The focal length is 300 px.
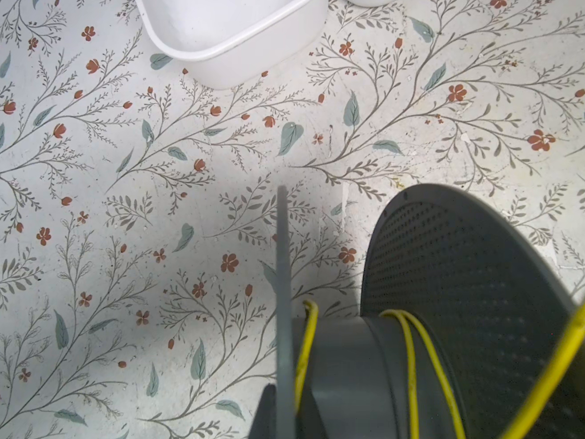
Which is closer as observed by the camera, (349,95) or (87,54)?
(349,95)

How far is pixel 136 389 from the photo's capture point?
0.26m

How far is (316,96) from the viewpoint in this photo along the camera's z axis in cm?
28.6

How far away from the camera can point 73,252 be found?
0.29 metres

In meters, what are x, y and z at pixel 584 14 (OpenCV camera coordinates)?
(0.249, -0.162, 0.268)

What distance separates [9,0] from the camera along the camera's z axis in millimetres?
357

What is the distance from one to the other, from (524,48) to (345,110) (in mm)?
159

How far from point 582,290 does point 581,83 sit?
15.9cm

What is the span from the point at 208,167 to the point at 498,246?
0.25 m

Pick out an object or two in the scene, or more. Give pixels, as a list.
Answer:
- grey plastic spool (347, 380)

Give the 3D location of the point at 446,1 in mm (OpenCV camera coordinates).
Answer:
(141, -187, 286)

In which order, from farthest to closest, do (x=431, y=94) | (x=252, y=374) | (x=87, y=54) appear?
(x=87, y=54) → (x=431, y=94) → (x=252, y=374)

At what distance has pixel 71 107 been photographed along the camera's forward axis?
1.046 feet

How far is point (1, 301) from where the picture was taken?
0.947ft

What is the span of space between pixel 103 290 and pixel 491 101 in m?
0.38

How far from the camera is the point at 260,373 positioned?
0.810 feet

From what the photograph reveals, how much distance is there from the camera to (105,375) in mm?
263

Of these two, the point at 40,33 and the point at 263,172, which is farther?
the point at 40,33
